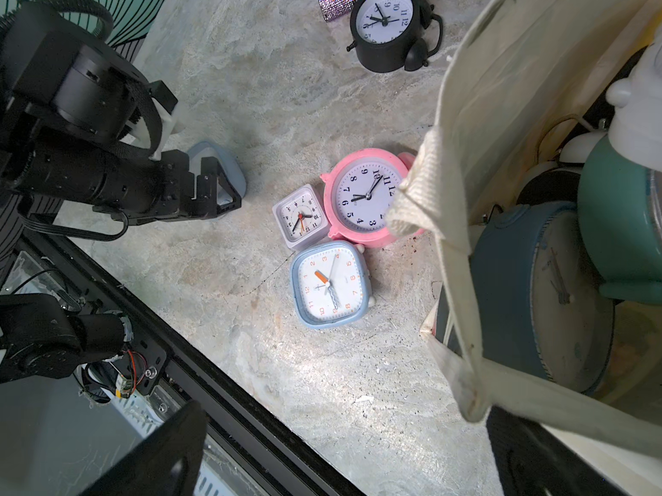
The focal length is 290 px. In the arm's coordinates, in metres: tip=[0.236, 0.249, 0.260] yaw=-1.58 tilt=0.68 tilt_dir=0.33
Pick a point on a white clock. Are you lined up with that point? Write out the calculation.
White clock: pixel (299, 214)
Going straight down, the gripper lands at: (398, 337)
Error right in the picture ~ -0.120 m
Error up in the picture ~ 0.140 m
Picture right, in the arm's axes = (cos(yaw), sin(yaw)) = (cos(-1.58), sin(-1.58)) = (-0.009, -1.000)
Picture up, in the arm's axes = (-sin(yaw), cos(yaw)) = (1.000, -0.009)
Move = error right * picture right + error up * picture up = -0.120 * (-0.009, -1.000) + 0.140 * (1.000, -0.009) = (0.141, 0.119) m
New position = tip + move = (0.236, 0.249) + (0.141, 0.119) = (0.377, 0.368) m
Distance to move = sqrt(0.141**2 + 0.119**2) = 0.185 m
Lined up (within 0.02 m)? 0.185 >= 0.02, so no
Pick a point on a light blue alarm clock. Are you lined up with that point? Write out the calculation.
Light blue alarm clock: pixel (330, 283)
Going straight down, the gripper lands at: (398, 337)
Error right in the picture ~ -0.077 m
Error up in the picture ~ 0.058 m
Picture right, in the arm's axes = (cos(yaw), sin(yaw)) = (cos(-1.58), sin(-1.58)) = (-0.009, -1.000)
Picture up, in the arm's axes = (-sin(yaw), cos(yaw)) = (1.000, -0.009)
Move = error right * picture right + error up * picture up = -0.077 * (-0.009, -1.000) + 0.058 * (1.000, -0.009) = (0.059, 0.076) m
New position = tip + move = (0.236, 0.249) + (0.059, 0.076) = (0.295, 0.325) m
Distance to move = sqrt(0.059**2 + 0.076**2) = 0.096 m
Lined up (within 0.02 m)? 0.096 >= 0.02, so no
